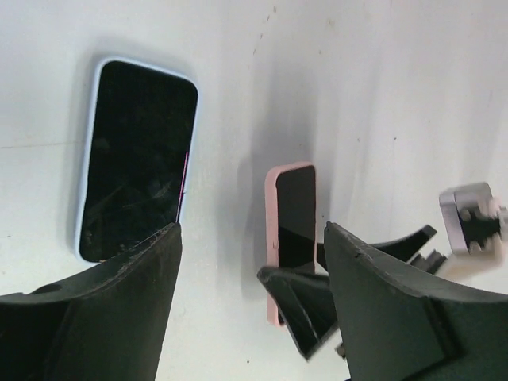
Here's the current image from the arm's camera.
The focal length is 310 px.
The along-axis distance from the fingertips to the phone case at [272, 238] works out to 60 millimeters.
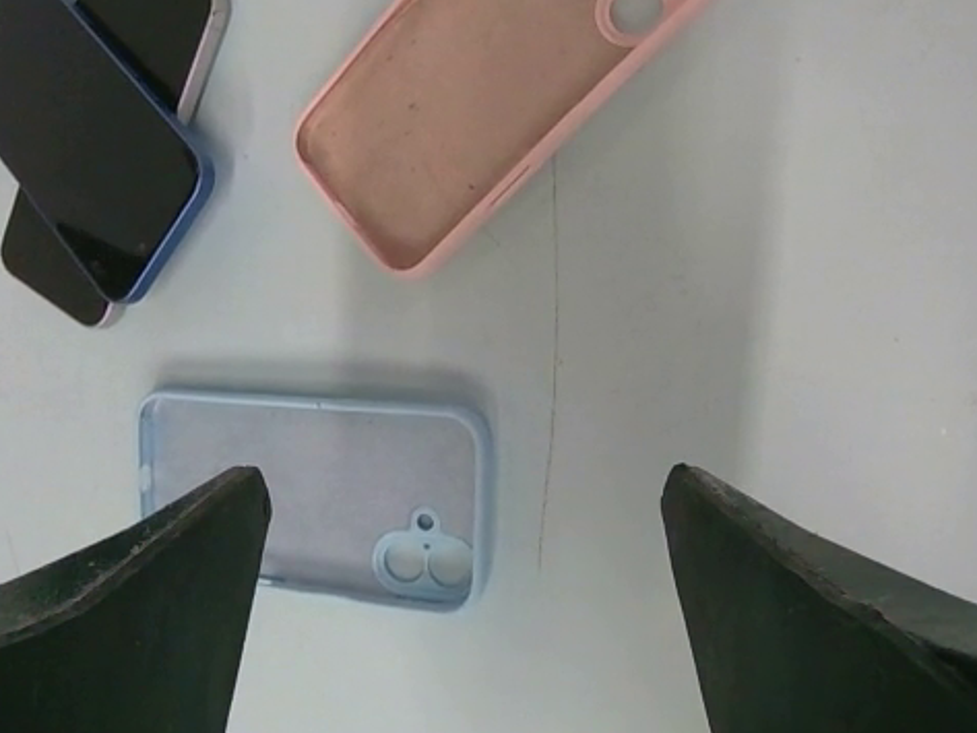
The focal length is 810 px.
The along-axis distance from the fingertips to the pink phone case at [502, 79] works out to 168 millimeters.
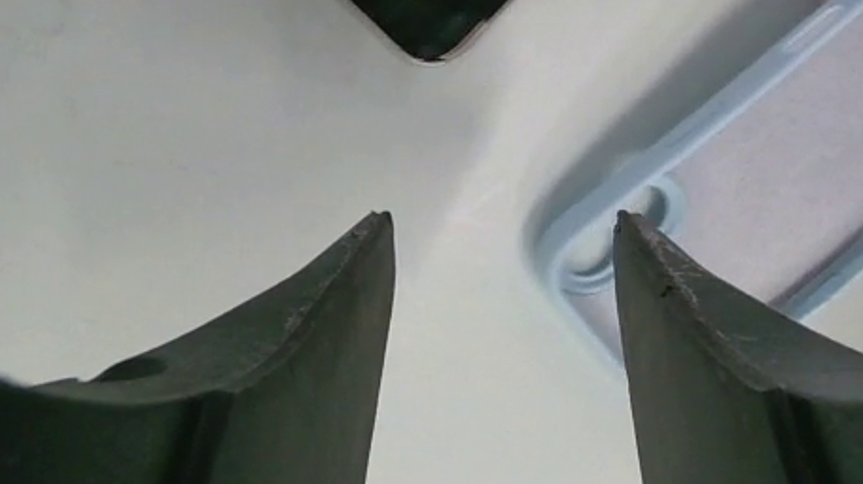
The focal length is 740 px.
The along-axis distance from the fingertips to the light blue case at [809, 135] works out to 65 millimeters.
